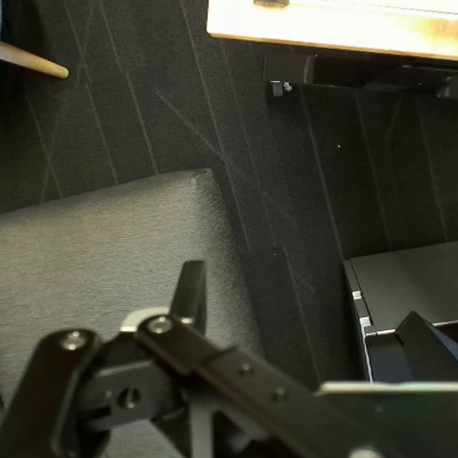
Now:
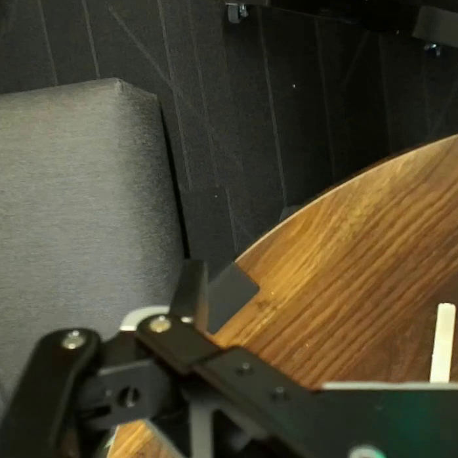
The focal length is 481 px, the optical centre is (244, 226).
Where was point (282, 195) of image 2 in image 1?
[337, 247]
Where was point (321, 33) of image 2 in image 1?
[359, 96]
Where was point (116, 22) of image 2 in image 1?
[164, 105]
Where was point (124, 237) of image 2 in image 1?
[214, 318]
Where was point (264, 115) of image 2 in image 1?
[313, 176]
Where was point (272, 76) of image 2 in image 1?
[317, 139]
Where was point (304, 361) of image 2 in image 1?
out of view
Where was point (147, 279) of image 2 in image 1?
hidden
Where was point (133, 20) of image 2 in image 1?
[180, 102]
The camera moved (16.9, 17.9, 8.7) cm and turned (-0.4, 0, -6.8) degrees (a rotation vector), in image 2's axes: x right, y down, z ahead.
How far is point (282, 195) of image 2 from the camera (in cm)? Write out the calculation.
Same point in image 1: (337, 247)
Lens distortion: small
With the camera's turn undone = (337, 247) rotated by (0.4, 0, 6.8) degrees = (334, 255)
Disparity in y = 255 − 195 = 60 px
Pixels from centre = 255 − 226 = 29 px
Depth = (focal length × move down − pixels from centre × move ahead) ÷ disparity = (481 × 17.9 − 29 × 8.7) ÷ 60 = (8609.9 − 252.3) ÷ 60 = 8357.6 ÷ 60 = 139.3 cm
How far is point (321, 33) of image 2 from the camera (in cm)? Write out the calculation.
Same point in image 1: (359, 96)
Lens distortion: small
With the camera's turn undone = (359, 96) rotated by (0.4, 0, 6.8) degrees = (374, 107)
Disparity in y = 107 − 33 = 74 px
Pixels from centre = 107 − 226 = -119 px
Depth = (focal length × move down − pixels from centre × move ahead) ÷ disparity = (481 × 17.9 − (-119) × 8.7) ÷ 74 = (8609.9 − (-1035.3)) ÷ 74 = 9645.2 ÷ 74 = 130.3 cm
